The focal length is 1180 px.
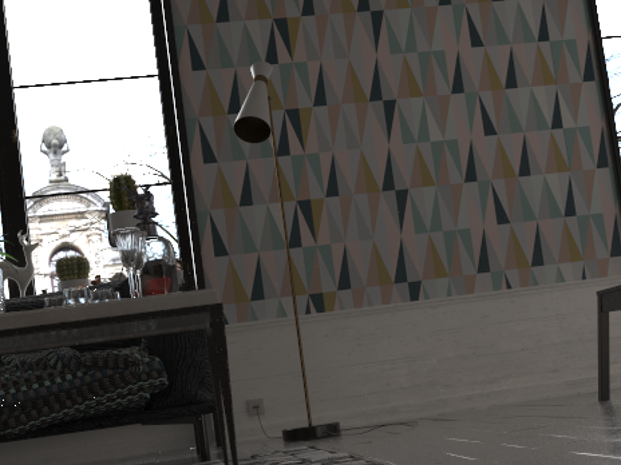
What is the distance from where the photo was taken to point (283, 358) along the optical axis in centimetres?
604

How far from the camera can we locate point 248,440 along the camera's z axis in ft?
19.5

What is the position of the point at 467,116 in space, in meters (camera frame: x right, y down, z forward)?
(0.85, -0.62, 6.34)

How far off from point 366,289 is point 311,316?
0.32 m

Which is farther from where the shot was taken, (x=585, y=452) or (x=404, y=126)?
(x=404, y=126)

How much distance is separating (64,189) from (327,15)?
31561mm

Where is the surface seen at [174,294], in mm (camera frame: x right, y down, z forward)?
(-351, 162, 3103)

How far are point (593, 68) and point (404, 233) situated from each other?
1421 millimetres

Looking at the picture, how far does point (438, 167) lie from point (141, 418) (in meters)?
2.59

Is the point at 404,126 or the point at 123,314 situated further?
the point at 404,126

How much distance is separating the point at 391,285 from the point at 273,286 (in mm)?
614

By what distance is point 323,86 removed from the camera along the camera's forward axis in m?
6.28

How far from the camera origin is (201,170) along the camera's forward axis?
20.2 feet

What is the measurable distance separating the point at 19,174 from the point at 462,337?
2445 mm

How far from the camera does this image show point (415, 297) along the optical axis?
6169mm

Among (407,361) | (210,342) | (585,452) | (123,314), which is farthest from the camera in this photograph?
(407,361)

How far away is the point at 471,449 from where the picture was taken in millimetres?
3069

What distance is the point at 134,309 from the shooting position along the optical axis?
308 cm

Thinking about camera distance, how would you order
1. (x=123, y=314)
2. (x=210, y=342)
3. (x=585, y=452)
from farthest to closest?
(x=210, y=342) > (x=123, y=314) > (x=585, y=452)

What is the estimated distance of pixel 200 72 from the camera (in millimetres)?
6220

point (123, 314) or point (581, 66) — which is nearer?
point (123, 314)

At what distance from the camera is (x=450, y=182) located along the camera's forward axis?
20.6 ft

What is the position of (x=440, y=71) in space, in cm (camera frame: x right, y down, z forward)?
(70, -87, 636)
